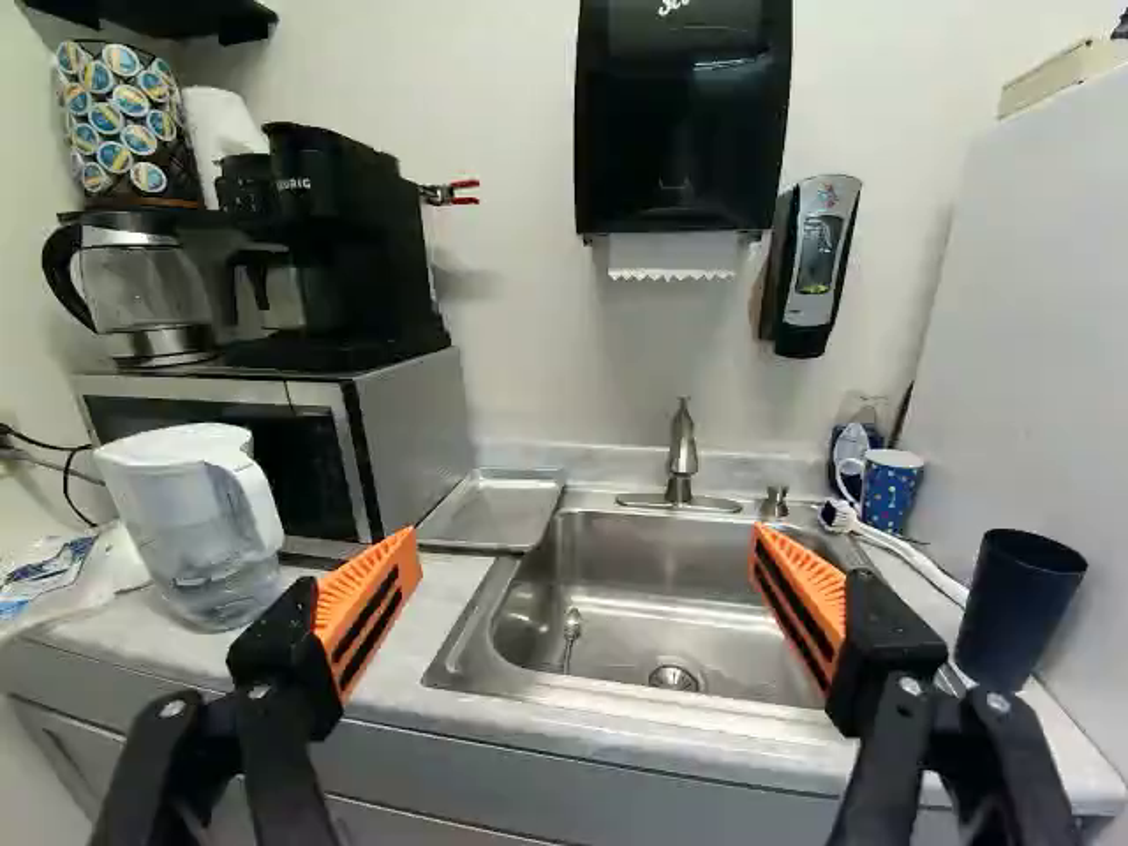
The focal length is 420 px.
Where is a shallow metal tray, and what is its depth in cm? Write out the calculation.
Pixel: (496, 515)
Opposite edges: (432, 512), (556, 512)
Apparent size = 556 - 432 = 124 px
Actual size: about 24.0 cm
Depth = focal length * actual size / apparent size = 420 * 24.0 / 124 = 81.3 cm
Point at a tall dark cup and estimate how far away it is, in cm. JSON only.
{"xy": [1016, 610], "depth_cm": 42.9}
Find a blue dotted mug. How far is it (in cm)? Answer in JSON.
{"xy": [892, 490], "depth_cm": 72.9}
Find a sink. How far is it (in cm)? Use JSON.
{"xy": [582, 688], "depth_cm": 48.2}
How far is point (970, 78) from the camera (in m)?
0.638
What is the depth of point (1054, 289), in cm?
48.8
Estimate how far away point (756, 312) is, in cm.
83.4
